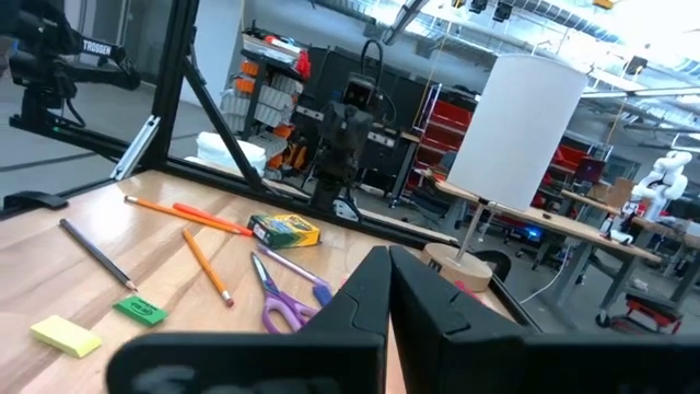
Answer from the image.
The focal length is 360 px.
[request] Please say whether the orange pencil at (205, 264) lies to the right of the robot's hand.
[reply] Nope
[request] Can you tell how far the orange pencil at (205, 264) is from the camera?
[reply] 44.9 centimeters
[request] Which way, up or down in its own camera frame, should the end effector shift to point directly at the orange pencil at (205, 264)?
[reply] Down
